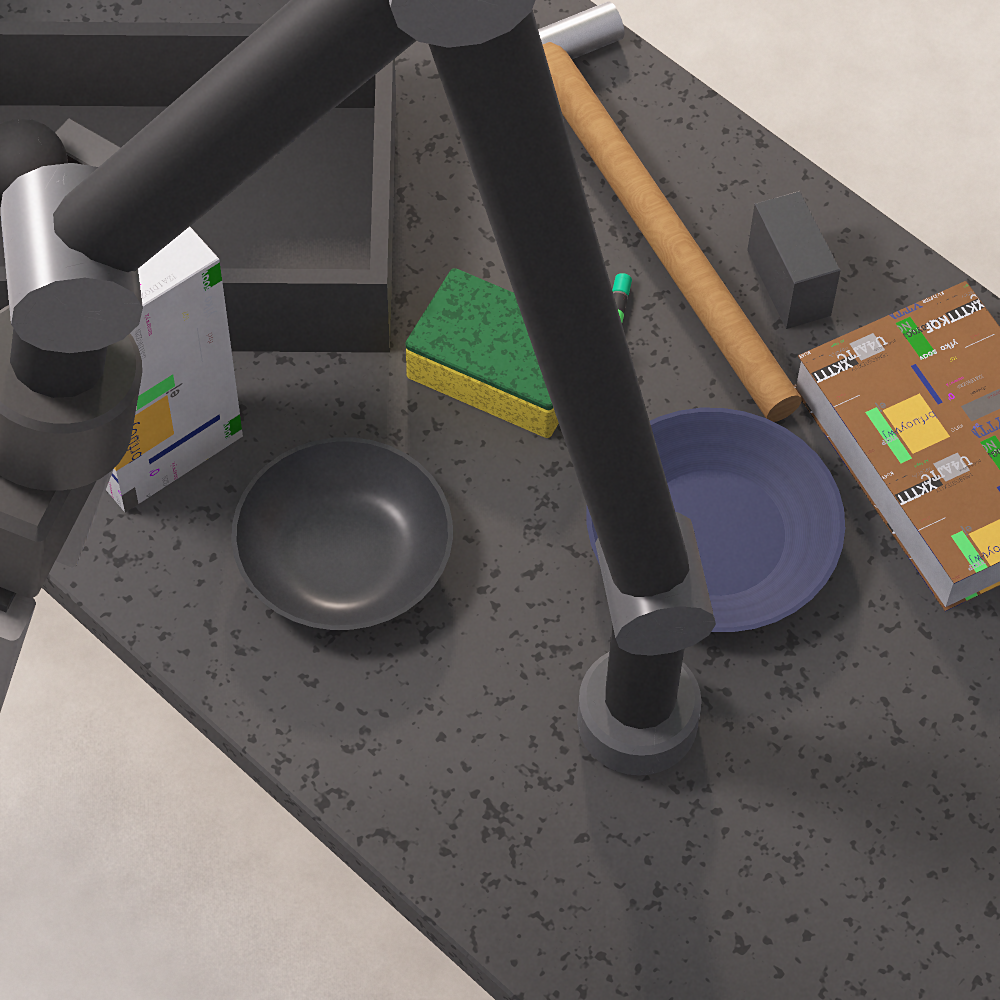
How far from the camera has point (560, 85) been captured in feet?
5.851

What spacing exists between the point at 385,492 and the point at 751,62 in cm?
115.1

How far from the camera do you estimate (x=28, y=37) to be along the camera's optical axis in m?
1.736

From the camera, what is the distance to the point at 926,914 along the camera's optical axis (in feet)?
4.996

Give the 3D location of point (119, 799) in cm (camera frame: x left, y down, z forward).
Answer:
(31.6, 24.8, 226.9)

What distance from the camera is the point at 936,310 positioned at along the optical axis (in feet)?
5.523

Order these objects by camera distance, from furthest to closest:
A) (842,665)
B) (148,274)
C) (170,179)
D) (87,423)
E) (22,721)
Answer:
(22,721) > (842,665) > (148,274) > (87,423) > (170,179)

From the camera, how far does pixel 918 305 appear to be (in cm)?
168.5

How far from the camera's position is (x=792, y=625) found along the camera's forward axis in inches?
63.49

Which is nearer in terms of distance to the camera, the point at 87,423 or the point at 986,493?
the point at 87,423

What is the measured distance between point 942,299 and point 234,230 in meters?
0.449

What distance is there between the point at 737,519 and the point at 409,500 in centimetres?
19.7

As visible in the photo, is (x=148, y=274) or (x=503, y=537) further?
(x=503, y=537)

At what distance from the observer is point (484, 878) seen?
5.021ft

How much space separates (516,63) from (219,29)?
2.484 feet

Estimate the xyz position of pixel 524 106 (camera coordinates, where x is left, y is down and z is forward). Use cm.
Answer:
(-0.9, -14.9, 103.7)

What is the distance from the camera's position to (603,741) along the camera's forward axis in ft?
5.048
